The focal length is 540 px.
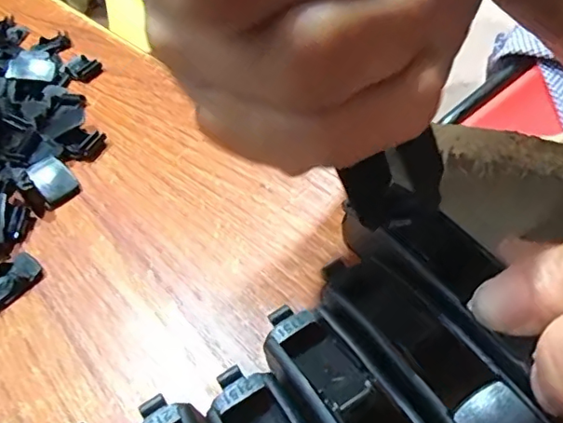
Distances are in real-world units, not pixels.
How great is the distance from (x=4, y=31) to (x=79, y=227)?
16.4 cm

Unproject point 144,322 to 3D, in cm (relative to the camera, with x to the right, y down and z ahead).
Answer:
(-3.7, 3.0, 14.5)

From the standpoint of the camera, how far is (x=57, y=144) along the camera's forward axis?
19.9 cm

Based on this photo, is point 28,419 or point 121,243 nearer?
point 28,419

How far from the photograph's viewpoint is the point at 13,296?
159mm

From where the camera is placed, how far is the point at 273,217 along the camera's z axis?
16.3cm

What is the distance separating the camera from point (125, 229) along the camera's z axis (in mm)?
172

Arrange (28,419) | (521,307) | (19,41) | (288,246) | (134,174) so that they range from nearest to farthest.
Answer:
1. (521,307)
2. (28,419)
3. (288,246)
4. (134,174)
5. (19,41)

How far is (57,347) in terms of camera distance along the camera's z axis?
14.5 centimetres

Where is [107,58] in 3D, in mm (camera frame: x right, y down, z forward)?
(-79, -70, 247)

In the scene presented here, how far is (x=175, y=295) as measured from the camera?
0.491ft

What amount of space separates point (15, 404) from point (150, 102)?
0.12 m

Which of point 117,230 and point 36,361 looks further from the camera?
point 117,230

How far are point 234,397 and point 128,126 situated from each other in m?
0.13

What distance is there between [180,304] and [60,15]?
21.2 cm

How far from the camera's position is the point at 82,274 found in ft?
0.53

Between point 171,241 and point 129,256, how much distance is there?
13 millimetres

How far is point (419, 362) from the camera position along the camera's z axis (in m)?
0.11

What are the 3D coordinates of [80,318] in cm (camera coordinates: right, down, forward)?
(-5.6, 3.0, 15.1)

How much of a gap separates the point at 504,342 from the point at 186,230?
0.10 metres

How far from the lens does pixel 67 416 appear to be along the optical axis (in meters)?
0.13

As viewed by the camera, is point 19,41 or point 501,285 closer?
point 501,285

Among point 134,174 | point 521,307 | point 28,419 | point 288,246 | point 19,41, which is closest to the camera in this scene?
point 521,307
